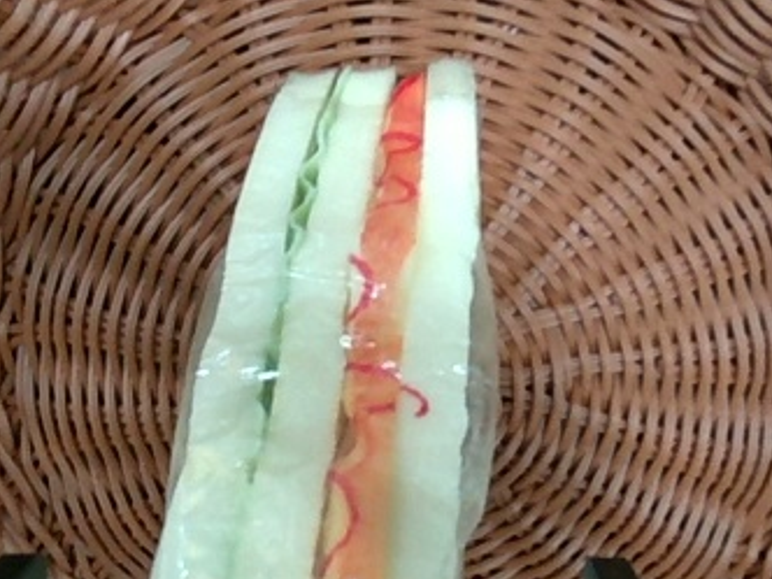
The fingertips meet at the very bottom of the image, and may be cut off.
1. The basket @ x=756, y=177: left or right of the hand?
right
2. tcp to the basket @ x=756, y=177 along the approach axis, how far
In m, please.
around 0.077 meters
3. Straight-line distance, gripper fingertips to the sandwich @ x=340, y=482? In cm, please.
around 2.4 centimeters
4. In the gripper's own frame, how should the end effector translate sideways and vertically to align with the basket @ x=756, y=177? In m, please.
0.106 meters right; 0.067 meters up
